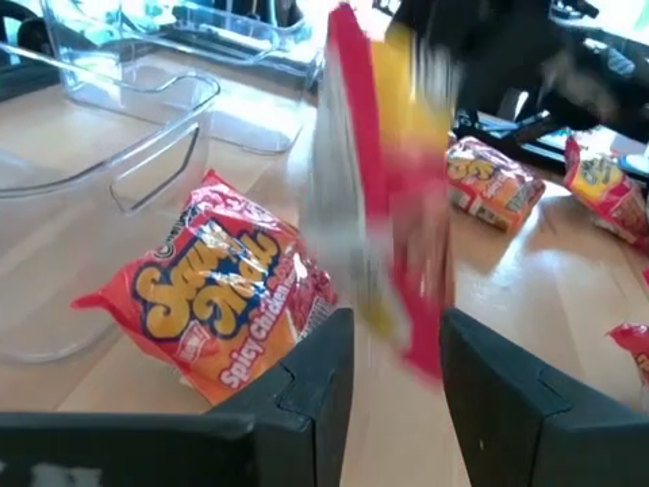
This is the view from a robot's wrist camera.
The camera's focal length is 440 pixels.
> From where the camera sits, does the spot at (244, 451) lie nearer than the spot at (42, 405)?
Yes.
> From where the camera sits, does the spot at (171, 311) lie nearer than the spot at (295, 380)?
No.
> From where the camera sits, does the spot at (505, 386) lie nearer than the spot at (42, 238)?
Yes.
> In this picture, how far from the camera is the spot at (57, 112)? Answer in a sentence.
I'd estimate 42.9 cm.
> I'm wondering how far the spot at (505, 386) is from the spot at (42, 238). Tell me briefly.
Estimated: 31.2 cm.
